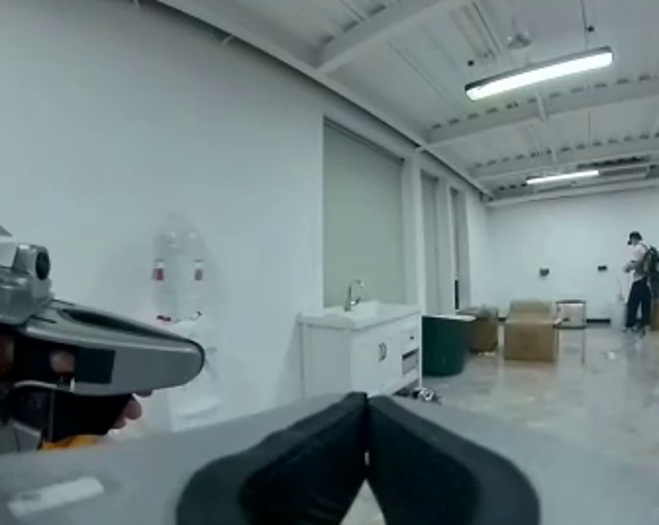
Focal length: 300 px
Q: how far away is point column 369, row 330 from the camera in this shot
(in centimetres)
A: about 199.2 centimetres
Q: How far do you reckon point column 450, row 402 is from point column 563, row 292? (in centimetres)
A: about 371.5 centimetres
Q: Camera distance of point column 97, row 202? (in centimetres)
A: about 128.8 centimetres
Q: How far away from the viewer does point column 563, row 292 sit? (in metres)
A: about 4.248 metres
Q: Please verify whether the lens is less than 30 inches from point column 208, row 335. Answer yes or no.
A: no
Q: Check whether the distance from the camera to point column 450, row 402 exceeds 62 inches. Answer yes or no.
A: yes
